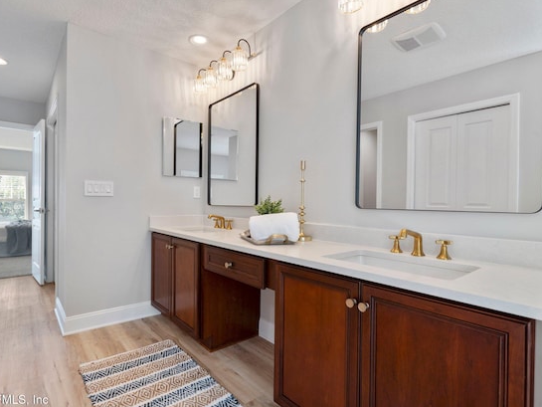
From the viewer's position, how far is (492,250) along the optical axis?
1.27 meters

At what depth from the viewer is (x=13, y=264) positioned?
4.60 m

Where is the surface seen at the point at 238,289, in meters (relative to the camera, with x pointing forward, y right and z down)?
(2.18, -0.24, 0.61)

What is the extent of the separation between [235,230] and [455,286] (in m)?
1.83

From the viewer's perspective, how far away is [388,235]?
1.59 metres

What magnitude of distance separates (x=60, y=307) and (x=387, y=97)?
2817 millimetres

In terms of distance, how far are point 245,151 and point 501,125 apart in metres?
1.67

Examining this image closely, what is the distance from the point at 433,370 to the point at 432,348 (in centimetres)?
6

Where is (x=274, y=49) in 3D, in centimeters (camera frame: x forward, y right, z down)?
(225, 2, -111)

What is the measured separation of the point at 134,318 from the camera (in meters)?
2.56

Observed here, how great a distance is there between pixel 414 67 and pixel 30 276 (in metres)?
4.83

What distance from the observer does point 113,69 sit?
8.03 feet

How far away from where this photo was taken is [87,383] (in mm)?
1628

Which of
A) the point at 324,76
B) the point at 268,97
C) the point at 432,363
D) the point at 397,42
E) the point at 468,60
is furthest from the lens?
the point at 268,97

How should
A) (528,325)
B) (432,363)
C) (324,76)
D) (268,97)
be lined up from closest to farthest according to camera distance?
1. (528,325)
2. (432,363)
3. (324,76)
4. (268,97)

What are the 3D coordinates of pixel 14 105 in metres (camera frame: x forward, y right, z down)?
(3.79, -3.26, -1.24)

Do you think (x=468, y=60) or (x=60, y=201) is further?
(x=60, y=201)

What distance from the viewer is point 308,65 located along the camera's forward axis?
6.59 feet

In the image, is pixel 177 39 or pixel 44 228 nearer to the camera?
pixel 177 39

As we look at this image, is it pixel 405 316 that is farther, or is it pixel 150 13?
pixel 150 13

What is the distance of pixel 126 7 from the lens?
206 centimetres

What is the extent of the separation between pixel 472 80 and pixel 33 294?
4.13 meters

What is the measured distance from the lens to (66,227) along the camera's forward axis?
7.35ft
